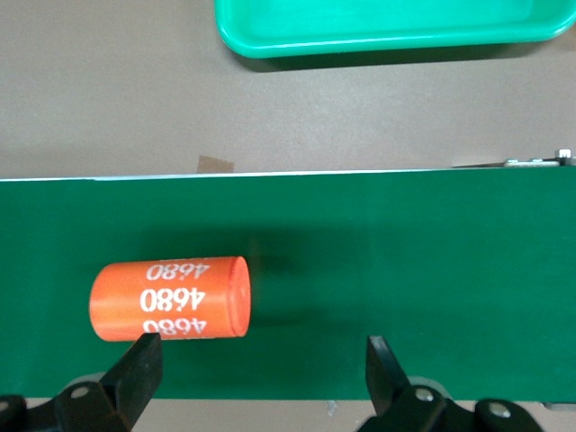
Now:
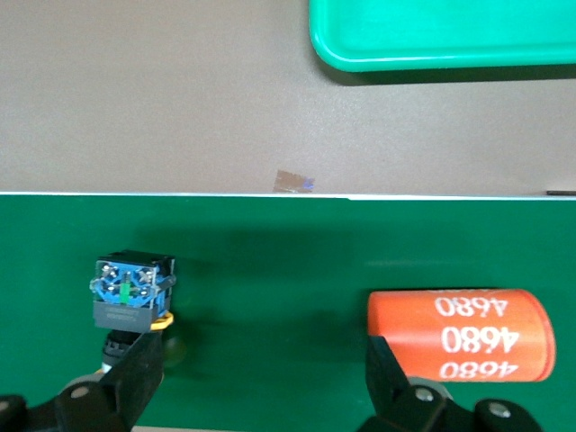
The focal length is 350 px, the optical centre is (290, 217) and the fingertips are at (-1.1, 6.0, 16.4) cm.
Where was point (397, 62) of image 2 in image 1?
[303, 47]
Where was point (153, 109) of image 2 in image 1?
[79, 100]
